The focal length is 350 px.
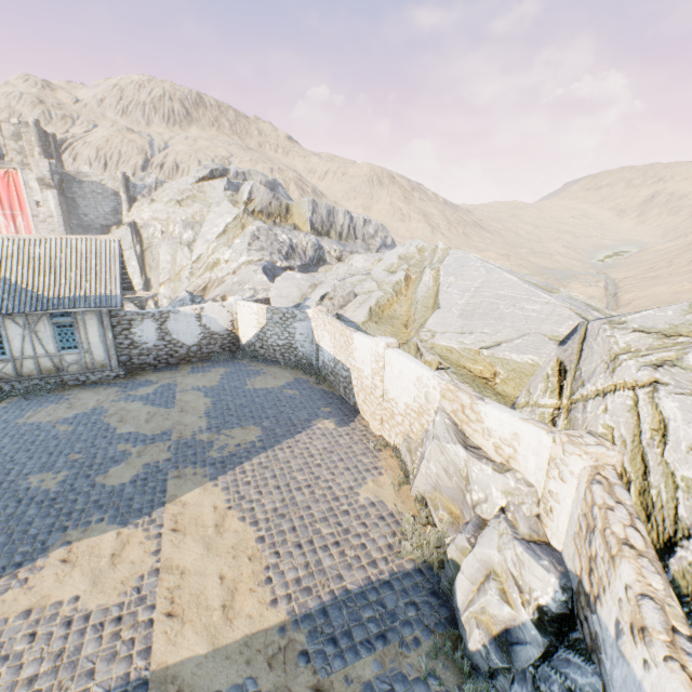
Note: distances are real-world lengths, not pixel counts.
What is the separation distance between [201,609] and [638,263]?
82.4 metres

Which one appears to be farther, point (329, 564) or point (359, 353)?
point (359, 353)

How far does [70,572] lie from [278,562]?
4.00 metres

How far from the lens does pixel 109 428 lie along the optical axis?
470 inches

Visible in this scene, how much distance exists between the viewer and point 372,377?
11477 millimetres

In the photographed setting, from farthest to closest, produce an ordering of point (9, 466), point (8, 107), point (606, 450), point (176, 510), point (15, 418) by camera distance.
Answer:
point (8, 107)
point (15, 418)
point (9, 466)
point (176, 510)
point (606, 450)

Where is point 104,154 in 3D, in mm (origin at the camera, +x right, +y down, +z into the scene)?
(-49371, -39209, 70688)

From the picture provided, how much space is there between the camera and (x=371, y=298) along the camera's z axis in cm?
1892

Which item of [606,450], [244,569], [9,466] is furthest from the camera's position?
[9,466]

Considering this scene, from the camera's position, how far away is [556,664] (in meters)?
4.27

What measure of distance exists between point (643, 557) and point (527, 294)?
10.7 m

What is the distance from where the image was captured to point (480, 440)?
24.2 ft

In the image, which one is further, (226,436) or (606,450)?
(226,436)

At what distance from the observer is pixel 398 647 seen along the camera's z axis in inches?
217

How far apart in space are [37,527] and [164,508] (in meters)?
2.65

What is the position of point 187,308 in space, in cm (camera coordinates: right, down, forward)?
(-826, -195, 1805)

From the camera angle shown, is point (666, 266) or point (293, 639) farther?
point (666, 266)

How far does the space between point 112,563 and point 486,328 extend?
39.3 feet

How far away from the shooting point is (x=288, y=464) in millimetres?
10055

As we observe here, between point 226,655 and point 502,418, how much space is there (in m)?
6.12

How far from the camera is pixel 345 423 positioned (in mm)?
12391

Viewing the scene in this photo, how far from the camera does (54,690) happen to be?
495 centimetres

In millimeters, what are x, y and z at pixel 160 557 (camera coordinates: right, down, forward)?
(-3783, 4312, 7059)
